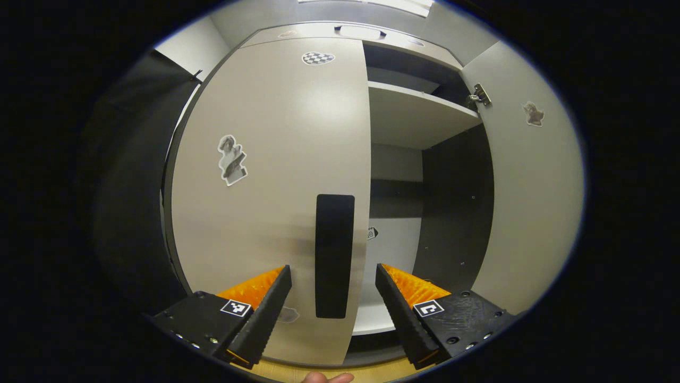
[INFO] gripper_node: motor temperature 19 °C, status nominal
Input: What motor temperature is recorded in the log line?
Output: The recorded motor temperature is 19 °C.
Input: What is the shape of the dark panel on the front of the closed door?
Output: A tall, upright rectangle
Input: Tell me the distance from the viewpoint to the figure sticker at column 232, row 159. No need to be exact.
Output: The estimated depth of the figure sticker at column 232, row 159 from the camera is 153 millimetres.
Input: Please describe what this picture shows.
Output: A wide-angle view shows a two-jaw gripper with orange inserts in front of a pale cabinet, with one door closed and the other open to reveal shelves.
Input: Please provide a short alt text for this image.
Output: A robotic gripper faces a partly open cabinet decorated with stickers.
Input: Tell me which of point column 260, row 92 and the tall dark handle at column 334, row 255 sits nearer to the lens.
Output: Comparing point column 260, row 92 and the tall dark handle at column 334, row 255, the smaller distance from the camera belongs to the tall dark handle at column 334, row 255.
